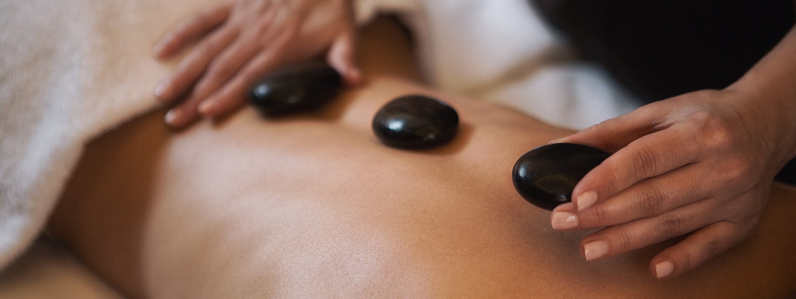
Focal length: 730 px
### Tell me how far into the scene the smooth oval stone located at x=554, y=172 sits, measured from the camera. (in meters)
About 0.417 meters

